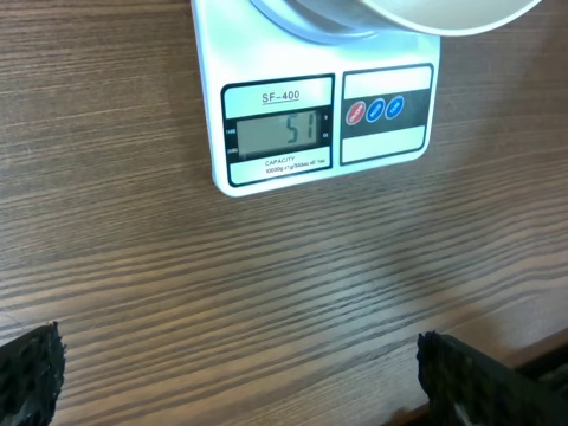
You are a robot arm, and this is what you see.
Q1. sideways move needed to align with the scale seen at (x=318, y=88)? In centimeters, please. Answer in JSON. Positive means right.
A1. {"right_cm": 4}

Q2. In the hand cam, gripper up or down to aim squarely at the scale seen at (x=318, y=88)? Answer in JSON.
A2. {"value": "up"}

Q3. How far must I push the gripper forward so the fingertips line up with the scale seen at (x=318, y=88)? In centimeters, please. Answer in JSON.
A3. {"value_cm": 15}

